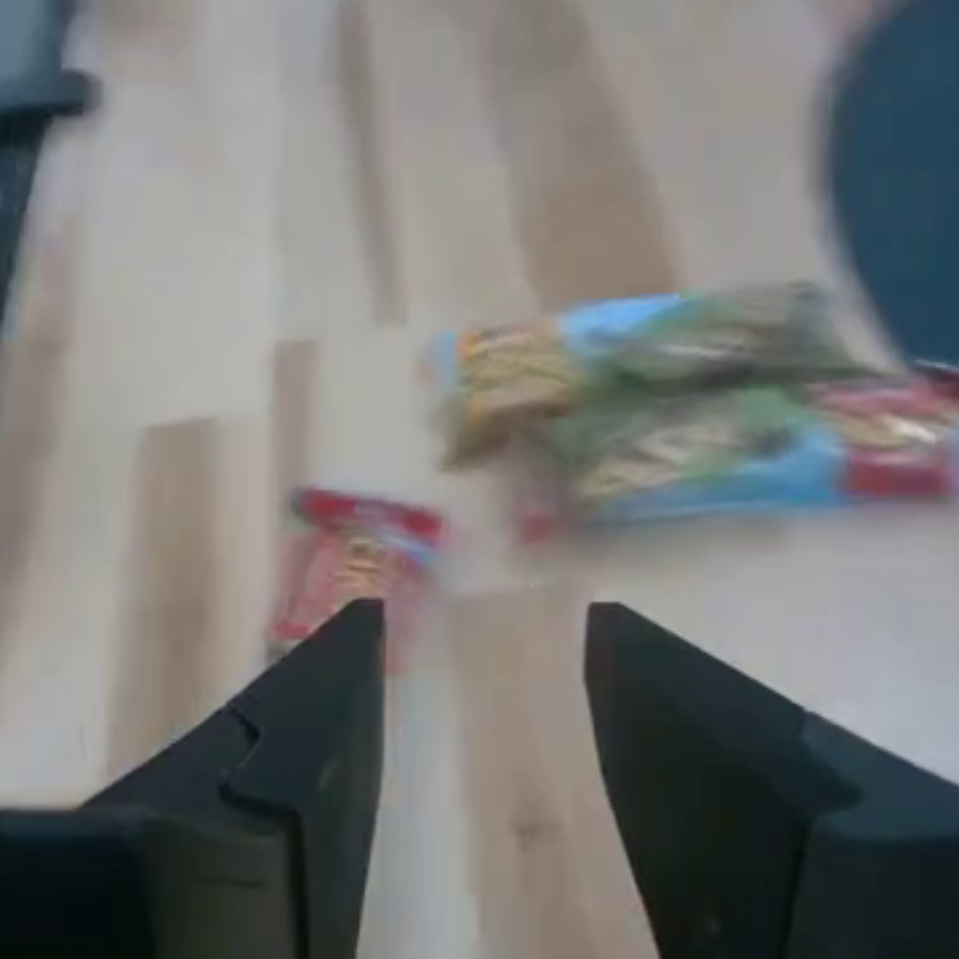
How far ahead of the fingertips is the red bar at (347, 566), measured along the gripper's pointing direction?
Roughly 10.4 cm
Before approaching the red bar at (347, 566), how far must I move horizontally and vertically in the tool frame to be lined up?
Left: 2.5 cm and down: 4.1 cm
